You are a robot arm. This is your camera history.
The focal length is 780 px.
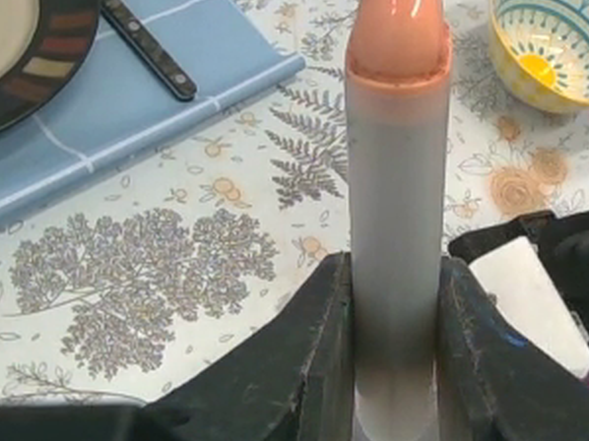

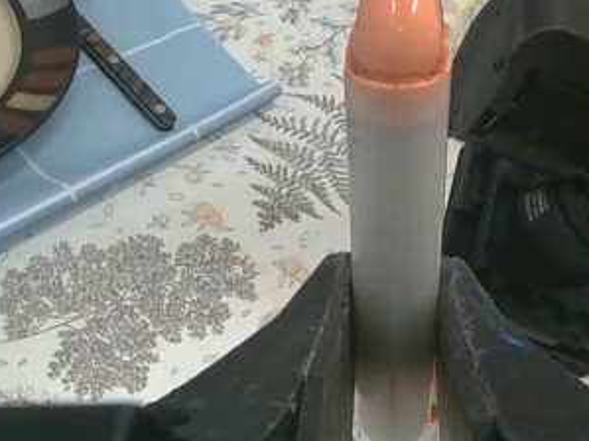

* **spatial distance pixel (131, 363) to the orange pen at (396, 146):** 12.9 inches
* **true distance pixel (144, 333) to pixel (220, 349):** 1.5 inches
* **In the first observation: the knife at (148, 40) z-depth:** 18.5 inches
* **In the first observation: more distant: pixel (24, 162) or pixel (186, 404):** pixel (24, 162)
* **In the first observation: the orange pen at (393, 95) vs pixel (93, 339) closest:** the orange pen at (393, 95)
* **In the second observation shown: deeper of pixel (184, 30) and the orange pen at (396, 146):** pixel (184, 30)
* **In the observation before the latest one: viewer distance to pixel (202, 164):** 17.7 inches
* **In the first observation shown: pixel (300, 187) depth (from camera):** 18.1 inches
